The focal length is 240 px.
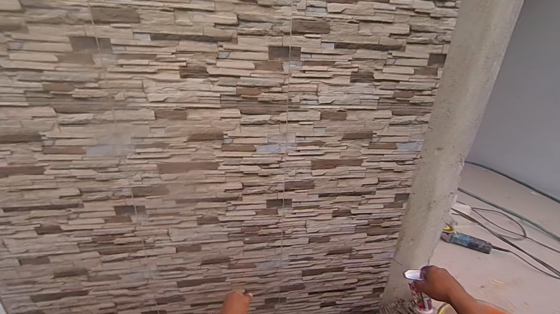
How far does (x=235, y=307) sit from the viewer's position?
0.553 metres

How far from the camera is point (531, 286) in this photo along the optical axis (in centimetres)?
103.8

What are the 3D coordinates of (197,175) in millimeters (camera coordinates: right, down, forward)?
(-214, 49, 614)

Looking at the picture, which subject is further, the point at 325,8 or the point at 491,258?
the point at 491,258

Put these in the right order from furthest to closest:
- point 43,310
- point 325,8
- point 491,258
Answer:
1. point 491,258
2. point 43,310
3. point 325,8

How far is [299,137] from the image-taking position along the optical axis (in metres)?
0.620

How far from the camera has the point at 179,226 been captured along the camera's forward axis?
2.179 ft

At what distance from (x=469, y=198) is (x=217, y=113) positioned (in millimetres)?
1938

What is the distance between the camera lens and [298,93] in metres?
0.576

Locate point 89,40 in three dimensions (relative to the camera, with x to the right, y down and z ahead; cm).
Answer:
(-38.5, -23.5, 47.6)

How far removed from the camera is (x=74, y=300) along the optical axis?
0.692 metres

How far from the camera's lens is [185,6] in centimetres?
47.9

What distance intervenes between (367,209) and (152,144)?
0.637 m

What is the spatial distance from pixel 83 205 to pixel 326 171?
64.4 centimetres

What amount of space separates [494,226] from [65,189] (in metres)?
2.093

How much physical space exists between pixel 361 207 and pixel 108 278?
2.569ft

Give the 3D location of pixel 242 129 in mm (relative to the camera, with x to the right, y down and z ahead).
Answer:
(-94, -69, 591)

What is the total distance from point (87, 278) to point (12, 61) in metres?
0.578

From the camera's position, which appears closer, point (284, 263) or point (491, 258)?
point (284, 263)

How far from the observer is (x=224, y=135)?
0.590 m

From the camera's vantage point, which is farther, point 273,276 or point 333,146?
point 273,276

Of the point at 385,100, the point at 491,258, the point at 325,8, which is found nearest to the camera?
the point at 325,8

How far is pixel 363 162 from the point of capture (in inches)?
26.53
